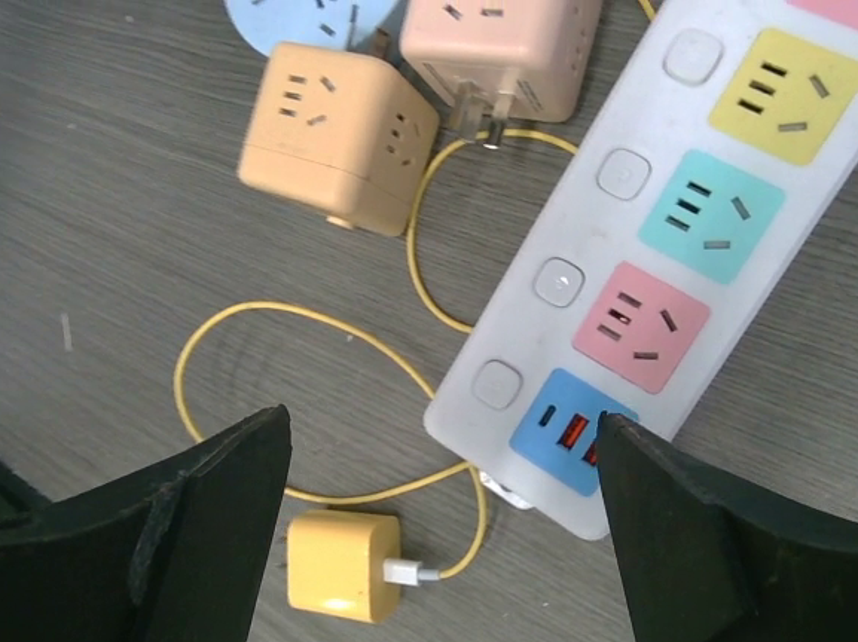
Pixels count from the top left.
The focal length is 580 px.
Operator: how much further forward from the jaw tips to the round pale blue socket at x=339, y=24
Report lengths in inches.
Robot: Looks like 7.1in.
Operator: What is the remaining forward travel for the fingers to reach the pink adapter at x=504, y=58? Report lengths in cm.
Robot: 11.5cm from the fingertips.
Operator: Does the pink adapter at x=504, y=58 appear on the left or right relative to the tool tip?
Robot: For the pink adapter at x=504, y=58, it's right.
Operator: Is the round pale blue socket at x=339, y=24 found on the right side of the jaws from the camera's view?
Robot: no
